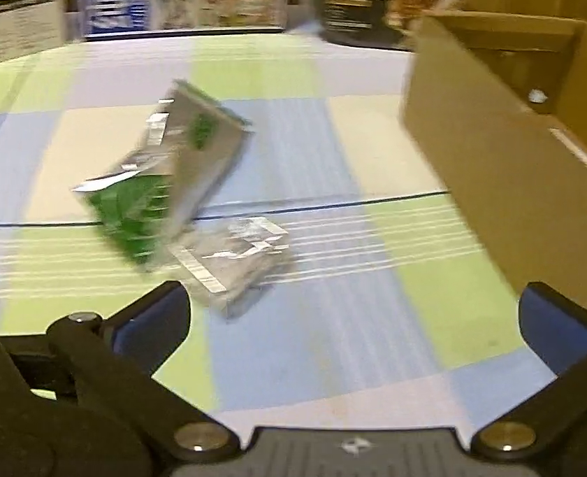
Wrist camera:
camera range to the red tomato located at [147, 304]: Not found.
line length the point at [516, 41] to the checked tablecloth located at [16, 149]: 0.520m.
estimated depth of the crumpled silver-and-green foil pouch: 0.388m.
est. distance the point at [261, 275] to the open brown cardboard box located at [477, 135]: 0.199m.
